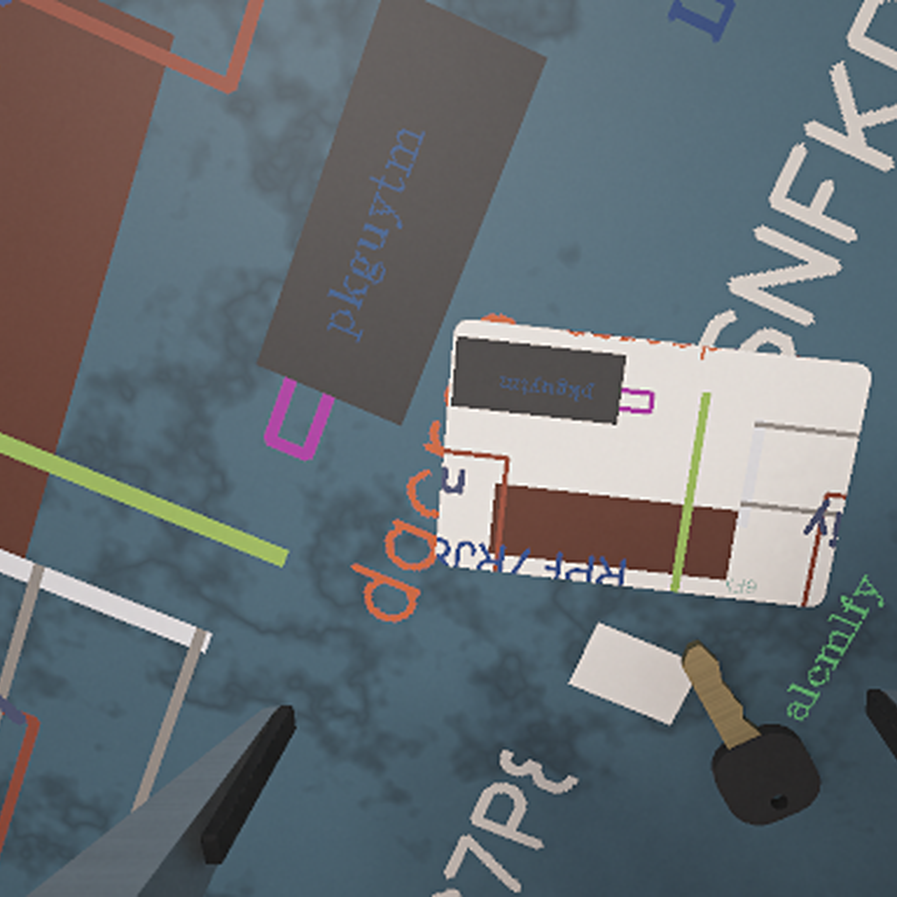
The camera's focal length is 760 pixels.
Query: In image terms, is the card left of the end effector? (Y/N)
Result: N.
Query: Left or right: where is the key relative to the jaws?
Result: right
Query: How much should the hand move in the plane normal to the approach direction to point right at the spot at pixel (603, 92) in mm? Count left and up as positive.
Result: (-5, 97)
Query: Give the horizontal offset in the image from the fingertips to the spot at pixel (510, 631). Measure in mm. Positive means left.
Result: 13
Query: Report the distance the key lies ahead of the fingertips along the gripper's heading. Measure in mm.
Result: 49
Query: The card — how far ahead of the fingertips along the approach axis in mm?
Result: 54
